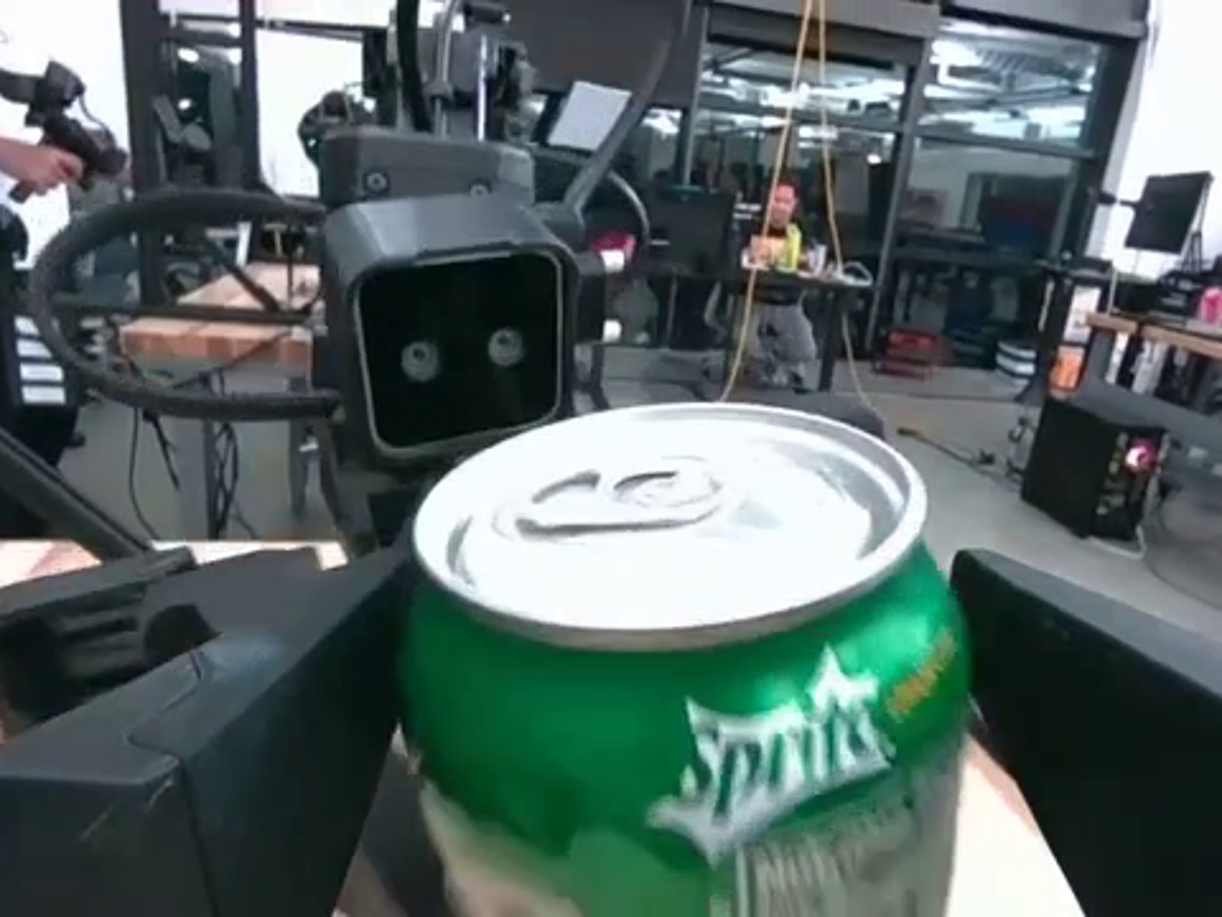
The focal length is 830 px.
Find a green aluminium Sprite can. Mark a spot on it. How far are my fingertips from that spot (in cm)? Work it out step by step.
Where the fingertips would meet: pixel (706, 594), depth ~ 10.9 cm
Green aluminium Sprite can: pixel (686, 676), depth ~ 7.2 cm
Ahead = object depth - fingertip depth = 7.2 - 10.9 = -3.7 cm
Right of the fingertips ~ -0.5 cm
Down from the fingertips ~ 0.1 cm
Distance = sqrt(ahead**2 + right**2 + down**2) = sqrt((-3.7)**2 + (-0.5)**2 + 0.1**2) = 3.7 cm
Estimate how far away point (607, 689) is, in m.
0.072
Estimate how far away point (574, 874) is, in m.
0.074
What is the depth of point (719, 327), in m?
4.694
